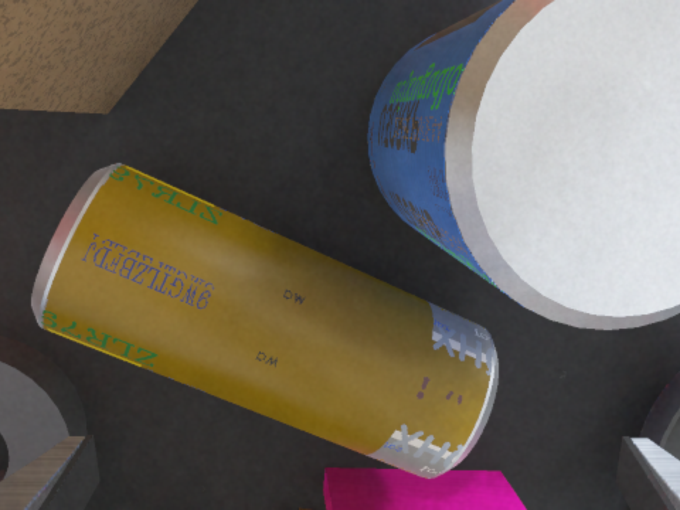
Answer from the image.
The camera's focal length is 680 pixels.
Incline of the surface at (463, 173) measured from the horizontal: 45 degrees
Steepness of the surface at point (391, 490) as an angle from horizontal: 90 degrees
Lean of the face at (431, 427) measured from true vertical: 84 degrees
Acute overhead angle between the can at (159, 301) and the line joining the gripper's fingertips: 26 degrees
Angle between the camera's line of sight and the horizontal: 77 degrees
